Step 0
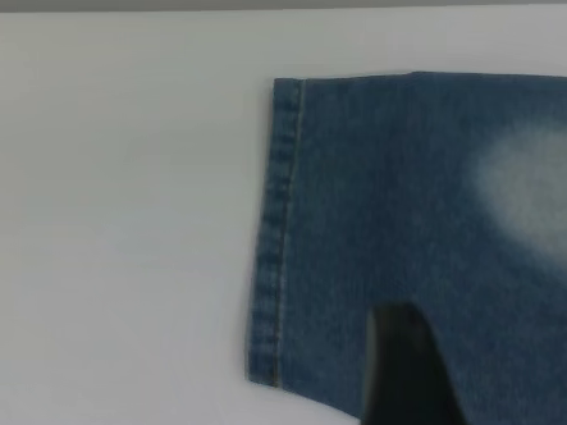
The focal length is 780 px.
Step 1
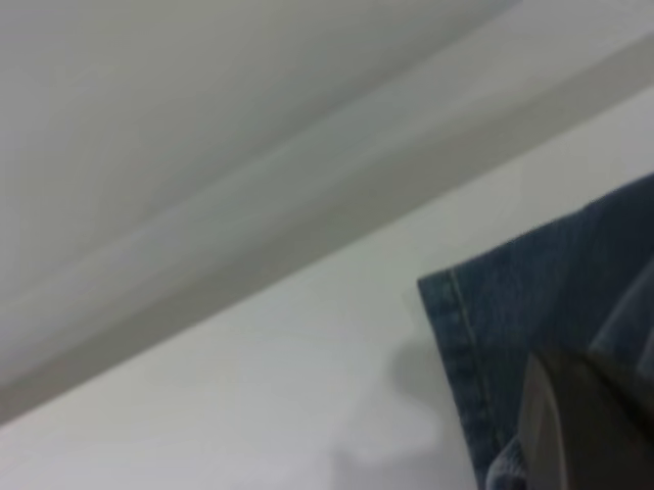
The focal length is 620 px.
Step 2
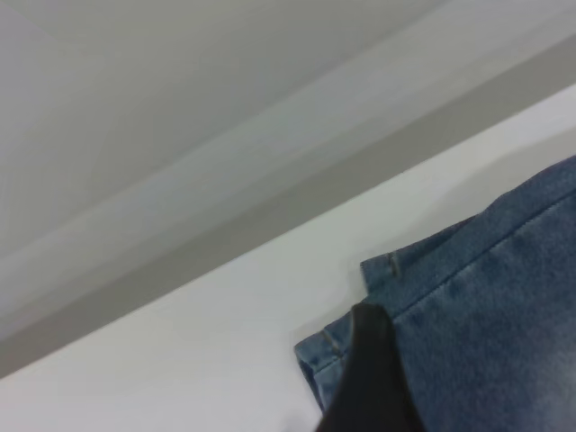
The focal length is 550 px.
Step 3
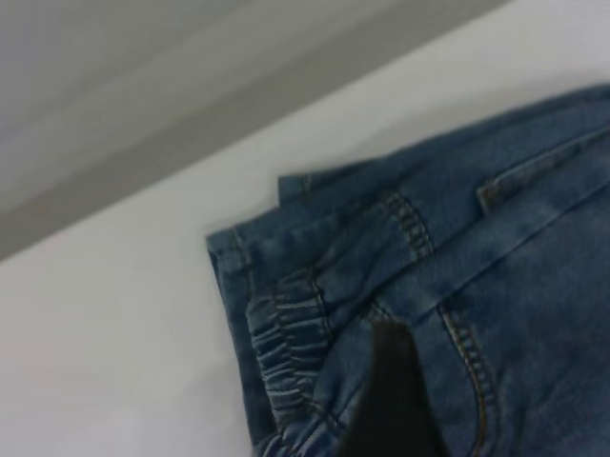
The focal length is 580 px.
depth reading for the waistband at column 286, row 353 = 34.1 cm
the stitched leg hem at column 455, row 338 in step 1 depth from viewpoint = 30.5 cm
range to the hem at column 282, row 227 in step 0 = 45.2 cm
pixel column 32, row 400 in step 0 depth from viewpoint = 40.3 cm
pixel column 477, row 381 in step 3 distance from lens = 31.3 cm
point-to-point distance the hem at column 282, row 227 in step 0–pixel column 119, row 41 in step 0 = 16.4 cm
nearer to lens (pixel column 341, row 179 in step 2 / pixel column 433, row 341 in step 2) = pixel column 433, row 341 in step 2
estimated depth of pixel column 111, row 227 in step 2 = 33.9 cm
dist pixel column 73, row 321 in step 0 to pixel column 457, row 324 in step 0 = 20.7 cm
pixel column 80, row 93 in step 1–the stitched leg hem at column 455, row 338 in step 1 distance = 19.9 cm
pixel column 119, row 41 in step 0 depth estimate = 49.6 cm
